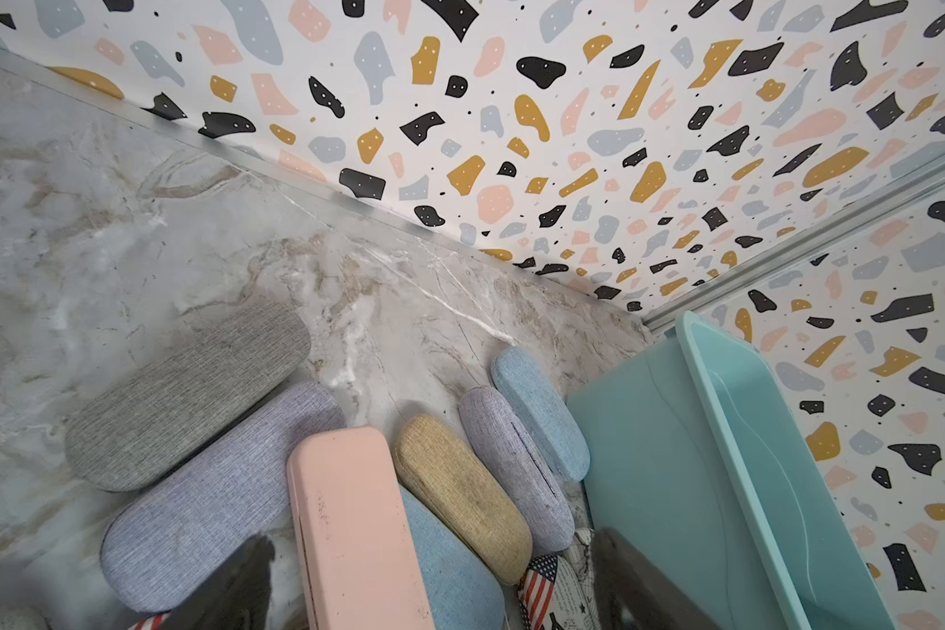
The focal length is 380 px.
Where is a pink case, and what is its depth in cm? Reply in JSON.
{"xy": [356, 540], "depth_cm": 23.6}
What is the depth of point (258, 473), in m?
0.248
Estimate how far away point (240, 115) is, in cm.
37.3
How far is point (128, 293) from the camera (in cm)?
27.5
